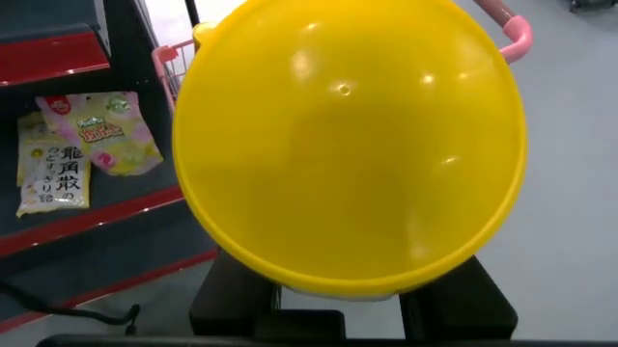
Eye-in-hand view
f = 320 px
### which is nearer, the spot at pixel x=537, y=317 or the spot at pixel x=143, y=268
The spot at pixel x=143, y=268, by the look of it.

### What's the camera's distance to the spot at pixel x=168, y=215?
Roughly 1103 mm from the viewpoint.

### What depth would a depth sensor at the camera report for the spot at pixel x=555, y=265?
About 1309 mm from the camera.

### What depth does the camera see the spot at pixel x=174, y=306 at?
Depth: 1093 mm.

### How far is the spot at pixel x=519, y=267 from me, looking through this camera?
It's 1291 mm away.

